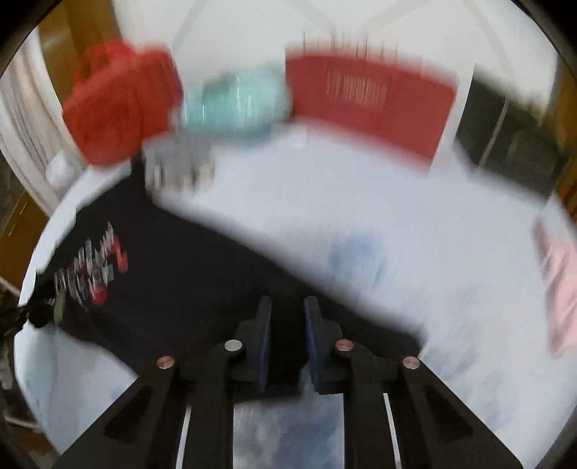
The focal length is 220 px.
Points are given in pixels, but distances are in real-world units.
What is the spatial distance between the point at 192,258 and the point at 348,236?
6.72 inches

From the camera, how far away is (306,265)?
21.6 centimetres

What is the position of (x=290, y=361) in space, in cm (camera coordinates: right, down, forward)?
(0.3, 9.6, 16.6)

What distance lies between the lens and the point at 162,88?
0.285 metres

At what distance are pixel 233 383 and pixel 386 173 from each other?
0.991 ft

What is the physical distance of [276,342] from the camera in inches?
6.86

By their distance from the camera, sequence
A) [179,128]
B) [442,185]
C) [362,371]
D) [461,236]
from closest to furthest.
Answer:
1. [362,371]
2. [461,236]
3. [442,185]
4. [179,128]

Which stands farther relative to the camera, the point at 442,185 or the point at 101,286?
the point at 442,185

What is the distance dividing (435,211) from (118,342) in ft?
1.335

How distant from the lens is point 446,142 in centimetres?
32.2

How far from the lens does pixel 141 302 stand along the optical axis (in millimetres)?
202

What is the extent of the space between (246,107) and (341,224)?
220 millimetres

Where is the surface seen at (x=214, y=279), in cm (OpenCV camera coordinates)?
(-7.3, 3.5, 21.5)

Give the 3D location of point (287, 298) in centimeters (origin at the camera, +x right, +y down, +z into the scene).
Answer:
(0.1, 4.8, 19.8)

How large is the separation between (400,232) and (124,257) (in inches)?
13.77

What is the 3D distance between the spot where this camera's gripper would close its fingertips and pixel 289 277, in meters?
0.081

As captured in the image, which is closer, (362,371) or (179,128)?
(362,371)

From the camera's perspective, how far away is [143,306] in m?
0.200

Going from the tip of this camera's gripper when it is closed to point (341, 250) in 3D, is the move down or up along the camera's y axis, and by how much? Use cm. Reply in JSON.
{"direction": "up", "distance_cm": 3.1}

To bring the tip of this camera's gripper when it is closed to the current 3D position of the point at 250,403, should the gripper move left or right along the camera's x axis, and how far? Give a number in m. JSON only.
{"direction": "left", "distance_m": 0.031}

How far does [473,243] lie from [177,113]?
0.510 m

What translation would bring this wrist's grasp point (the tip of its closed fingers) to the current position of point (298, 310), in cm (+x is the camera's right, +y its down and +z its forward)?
(0.9, 2.0, 5.9)

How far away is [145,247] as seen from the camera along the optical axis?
25.1 cm

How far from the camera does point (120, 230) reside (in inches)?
10.79

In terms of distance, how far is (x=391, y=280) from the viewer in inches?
7.76

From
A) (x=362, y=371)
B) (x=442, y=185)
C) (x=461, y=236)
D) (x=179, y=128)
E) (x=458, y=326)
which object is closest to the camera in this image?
(x=362, y=371)

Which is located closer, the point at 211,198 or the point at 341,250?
the point at 341,250
